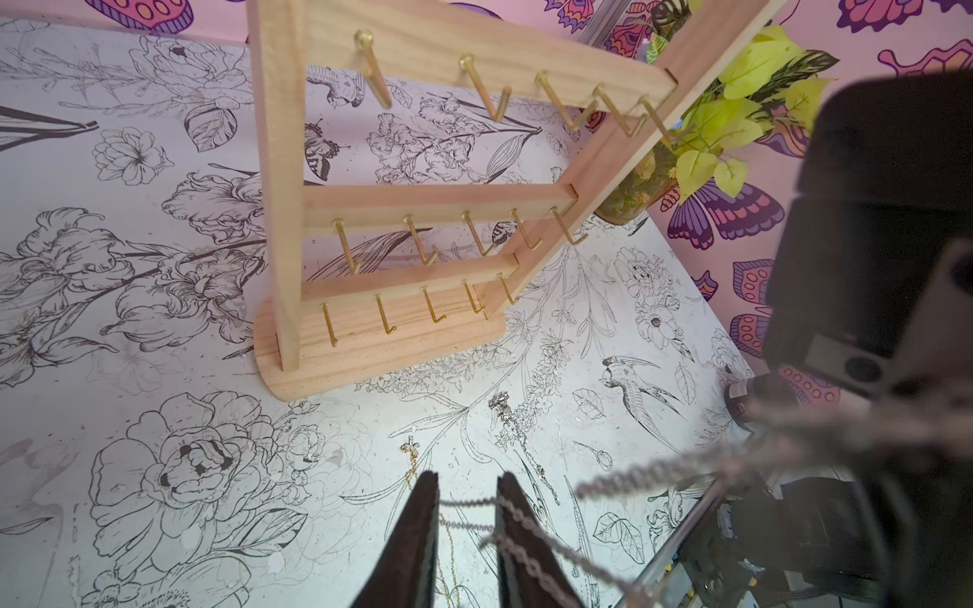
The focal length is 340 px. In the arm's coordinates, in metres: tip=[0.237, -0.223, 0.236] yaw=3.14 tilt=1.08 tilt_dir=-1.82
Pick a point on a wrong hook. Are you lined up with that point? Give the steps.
Wrong hook: pixel (481, 89)
Where the gripper would land if lowered vertically: (353, 513)
Gap right in the picture ≈ -0.011 m, after correcting for the viewing angle (in raw pixels, the point is right of the landing spot)
Gap up in the picture ≈ 0.123 m
Picture right, in the arm's axes = (cos(yaw), sin(yaw)) = (cos(3.14), sin(3.14)) = (-1.000, 0.002)
Picture up, in the arm's axes = (-sin(yaw), cos(yaw)) = (-0.002, -1.000)
Move = gap right × picture right + gap up × picture up = -0.011 × (-1.000, 0.002) + 0.123 × (-0.002, -1.000) = (0.011, -0.123) m
Target = tip + move = (0.237, -0.223) + (0.011, -0.123) = (0.248, -0.346) m
Distance to move = √(0.011² + (-0.123)²) = 0.123 m
Lined up (within 0.02 m)? 0.123 ≥ 0.02, so no
